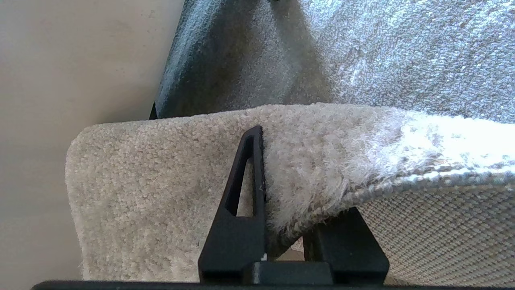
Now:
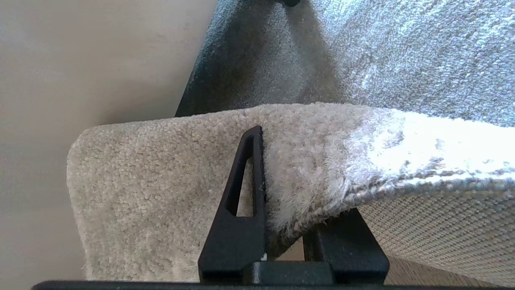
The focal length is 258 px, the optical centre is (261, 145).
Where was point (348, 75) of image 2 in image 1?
[336, 71]
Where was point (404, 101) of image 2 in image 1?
[395, 98]
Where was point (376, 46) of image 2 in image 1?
[364, 39]
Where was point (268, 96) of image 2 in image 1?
[255, 96]
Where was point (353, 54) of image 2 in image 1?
[341, 49]
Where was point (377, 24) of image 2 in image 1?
[365, 16]
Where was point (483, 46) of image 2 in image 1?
[479, 36]
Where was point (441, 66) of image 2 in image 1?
[434, 58]
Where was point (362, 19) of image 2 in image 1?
[349, 11]
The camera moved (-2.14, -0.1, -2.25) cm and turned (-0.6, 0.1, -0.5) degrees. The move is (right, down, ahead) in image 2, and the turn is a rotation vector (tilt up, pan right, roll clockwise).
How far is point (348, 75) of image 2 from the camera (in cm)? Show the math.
Match in image 1: (336, 71)
Lens distortion: small
With the camera's turn undone = (336, 71) rotated by (0.6, -0.1, 0.5) degrees = (336, 69)
Disparity in x = 336 - 348 = -12 px
Pixels from centre = 336 - 261 = 75 px
Depth = (focal length * move right - pixels from centre * move ahead) / disparity = (258 * (-2.14) - 75 * (-2.25)) / (-12) = (-552.12 - (-168.75)) / (-12) = -383.37 / (-12) = 31.9 cm
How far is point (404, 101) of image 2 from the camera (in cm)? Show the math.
Match in image 1: (395, 98)
Lens distortion: small
With the camera's turn undone = (395, 98) rotated by (0.6, -0.1, 0.5) degrees = (395, 96)
Disparity in x = 395 - 404 = -9 px, too small to triangulate
Depth by eye: about 28.6 cm
